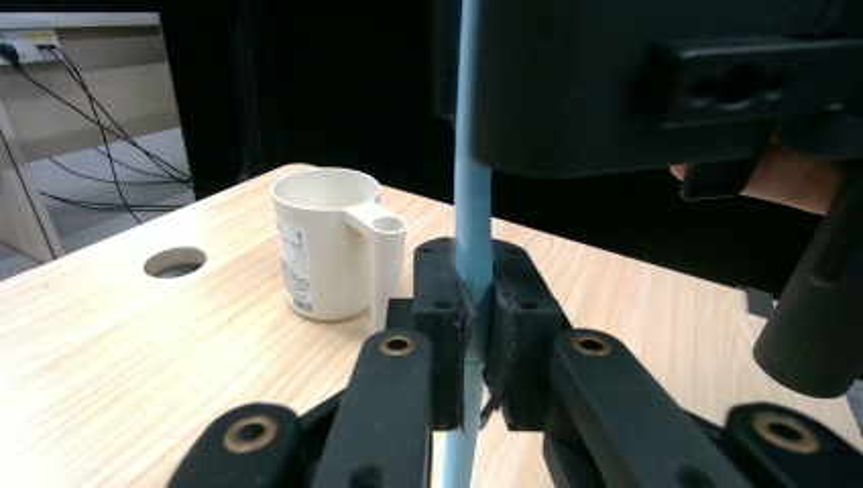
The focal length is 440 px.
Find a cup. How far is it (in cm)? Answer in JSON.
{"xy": [342, 232], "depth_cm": 28.9}
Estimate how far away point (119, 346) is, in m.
0.300
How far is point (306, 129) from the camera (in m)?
1.193
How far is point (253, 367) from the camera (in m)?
0.294
